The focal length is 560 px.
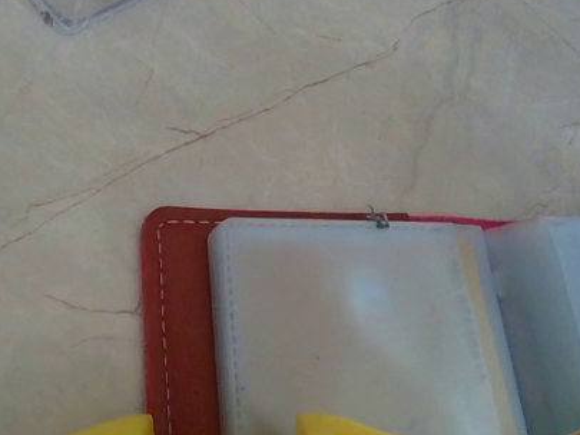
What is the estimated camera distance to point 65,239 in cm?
10.0

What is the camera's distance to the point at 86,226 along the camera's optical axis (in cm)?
10.2

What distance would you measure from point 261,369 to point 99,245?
0.04 m

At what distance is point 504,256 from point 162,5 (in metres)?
0.10

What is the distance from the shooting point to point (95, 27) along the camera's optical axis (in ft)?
0.38

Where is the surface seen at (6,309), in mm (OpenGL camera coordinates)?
(-49, -16, -92)

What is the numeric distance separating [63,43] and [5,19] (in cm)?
1.2

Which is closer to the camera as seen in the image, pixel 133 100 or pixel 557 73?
pixel 133 100

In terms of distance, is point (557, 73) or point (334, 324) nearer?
point (334, 324)

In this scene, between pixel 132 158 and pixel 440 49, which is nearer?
pixel 132 158

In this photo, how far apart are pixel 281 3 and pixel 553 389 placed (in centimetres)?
10.5

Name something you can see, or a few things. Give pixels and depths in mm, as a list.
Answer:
- card holder (184,361): 100 mm

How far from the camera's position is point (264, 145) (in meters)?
0.12

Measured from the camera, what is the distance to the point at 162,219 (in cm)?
10.9

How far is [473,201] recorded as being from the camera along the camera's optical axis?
14.3 cm

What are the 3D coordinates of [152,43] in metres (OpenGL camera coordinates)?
(-0.030, 0.038, -0.120)

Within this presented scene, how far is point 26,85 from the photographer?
10.6cm

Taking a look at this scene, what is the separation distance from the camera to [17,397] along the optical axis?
8.8 centimetres
